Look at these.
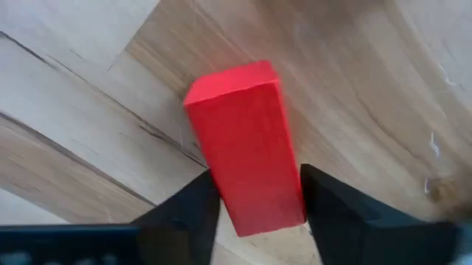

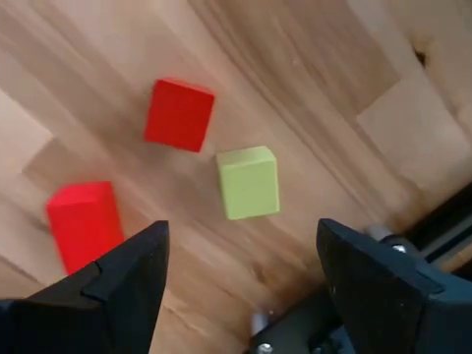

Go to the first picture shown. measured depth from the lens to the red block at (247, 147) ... 7.5 cm
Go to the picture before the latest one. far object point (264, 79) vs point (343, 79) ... Point (343, 79)
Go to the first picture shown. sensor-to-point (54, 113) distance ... 10.4 cm
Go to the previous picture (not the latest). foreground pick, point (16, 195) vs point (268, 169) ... Point (268, 169)
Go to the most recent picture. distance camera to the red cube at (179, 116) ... 14.7 cm
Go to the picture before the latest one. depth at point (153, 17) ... 8.7 cm
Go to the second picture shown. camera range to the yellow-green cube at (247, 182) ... 16.3 cm
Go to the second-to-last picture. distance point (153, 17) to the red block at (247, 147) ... 5.9 cm
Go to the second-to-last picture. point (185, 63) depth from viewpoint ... 9.4 cm
